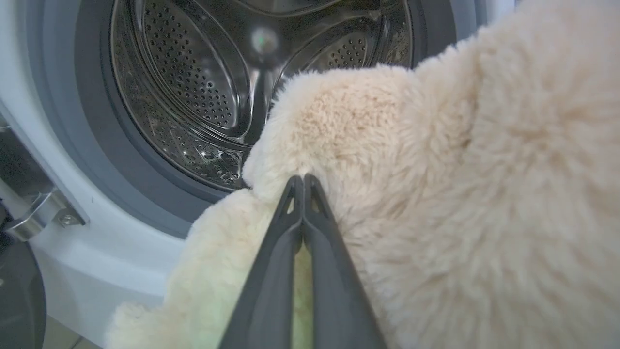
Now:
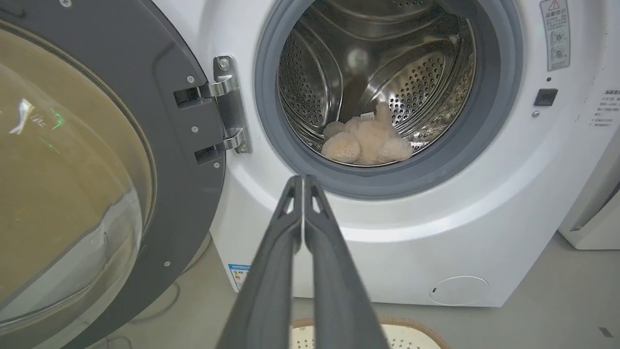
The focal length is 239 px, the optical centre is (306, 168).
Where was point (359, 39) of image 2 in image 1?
[263, 14]
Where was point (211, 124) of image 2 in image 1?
out of view
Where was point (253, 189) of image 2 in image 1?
[110, 268]
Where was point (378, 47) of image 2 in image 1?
[288, 26]
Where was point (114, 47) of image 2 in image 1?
out of view
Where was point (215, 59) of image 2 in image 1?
out of view
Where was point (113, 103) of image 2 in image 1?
out of view
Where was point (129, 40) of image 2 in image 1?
out of view
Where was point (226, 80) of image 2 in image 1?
out of view
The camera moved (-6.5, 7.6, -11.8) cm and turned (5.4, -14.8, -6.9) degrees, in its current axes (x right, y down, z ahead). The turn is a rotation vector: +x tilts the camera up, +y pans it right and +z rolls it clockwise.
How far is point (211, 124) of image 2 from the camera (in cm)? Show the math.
In image 1: out of view, so can't triangulate
Depth: about 30.0 cm
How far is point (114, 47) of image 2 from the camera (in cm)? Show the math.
In image 1: out of view, so can't triangulate
Depth: about 21.4 cm
